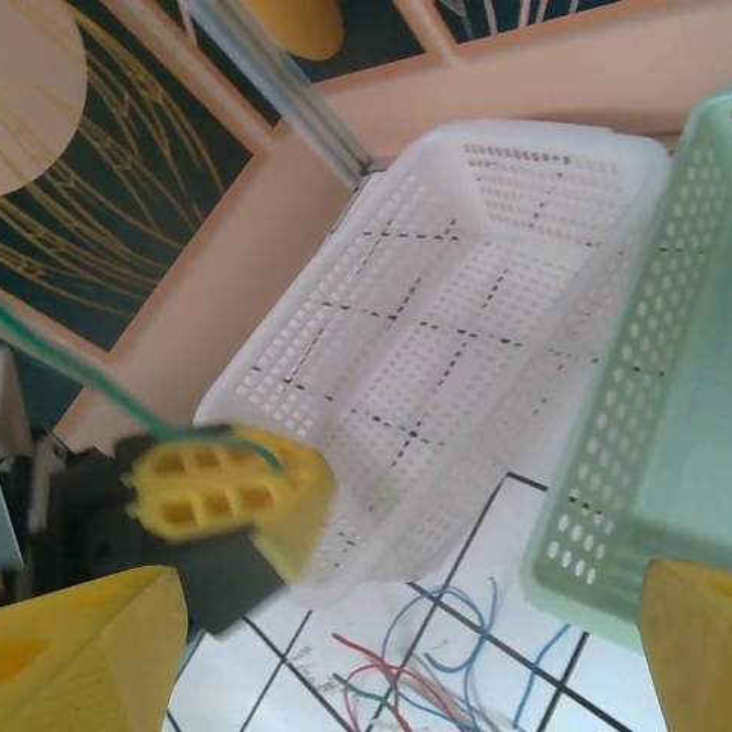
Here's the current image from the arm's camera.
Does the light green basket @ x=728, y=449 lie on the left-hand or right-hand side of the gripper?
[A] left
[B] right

B

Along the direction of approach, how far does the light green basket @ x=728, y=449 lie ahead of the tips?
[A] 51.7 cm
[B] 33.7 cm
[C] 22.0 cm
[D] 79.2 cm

C

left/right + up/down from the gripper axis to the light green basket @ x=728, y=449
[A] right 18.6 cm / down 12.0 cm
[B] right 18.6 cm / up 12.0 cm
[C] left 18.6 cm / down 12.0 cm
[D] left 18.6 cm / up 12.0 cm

A

